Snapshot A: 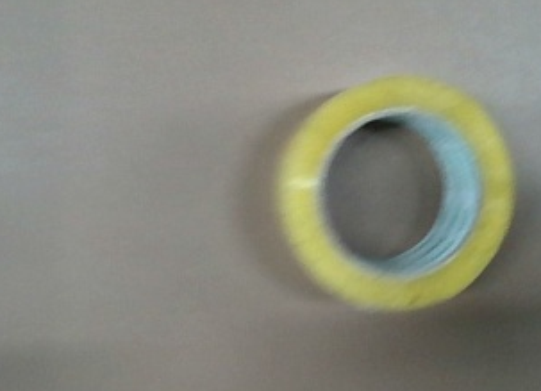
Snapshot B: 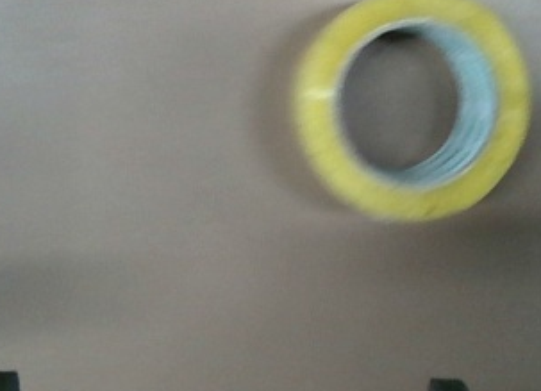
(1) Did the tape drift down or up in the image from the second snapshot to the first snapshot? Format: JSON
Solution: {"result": "down"}
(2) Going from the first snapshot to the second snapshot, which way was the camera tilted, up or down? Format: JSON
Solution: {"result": "down"}
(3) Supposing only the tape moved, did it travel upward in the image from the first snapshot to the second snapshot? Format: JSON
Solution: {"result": "yes"}
